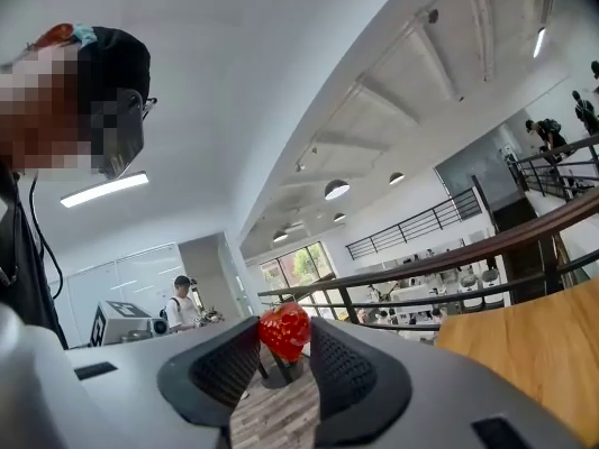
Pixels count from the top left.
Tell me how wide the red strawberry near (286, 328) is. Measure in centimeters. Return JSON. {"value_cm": 3.1}
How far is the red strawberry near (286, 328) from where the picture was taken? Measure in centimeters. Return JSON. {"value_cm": 9.5}
